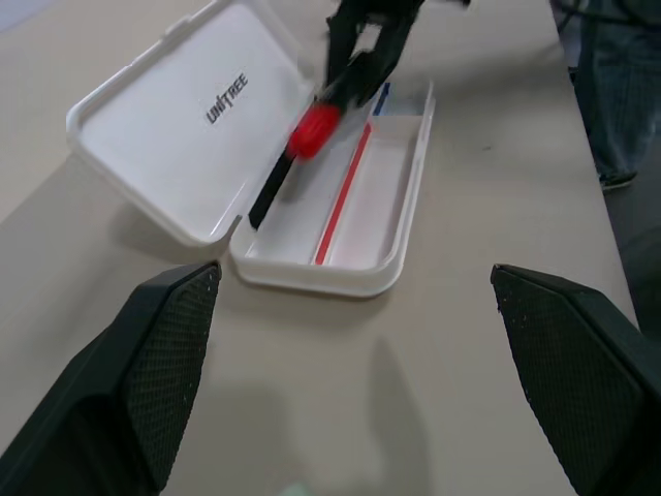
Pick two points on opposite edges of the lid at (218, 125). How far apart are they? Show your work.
Real size ≈ 8.9 cm
Edges: (146, 53), (267, 174)
Size in pixels = √((267 - 146)² + (174 - 53)²) = 171 px
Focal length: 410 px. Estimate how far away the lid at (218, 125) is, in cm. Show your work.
Depth = focal length · real size / size in pixels = 410 · 8.9 / 171 = 21.3 cm
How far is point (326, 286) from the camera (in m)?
0.193
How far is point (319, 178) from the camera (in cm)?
26.0
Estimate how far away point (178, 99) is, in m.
0.217
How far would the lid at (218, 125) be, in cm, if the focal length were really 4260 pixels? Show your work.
Depth = focal length · real size / size in pixels = 4260 · 8.9 / 171 = 221.7 cm
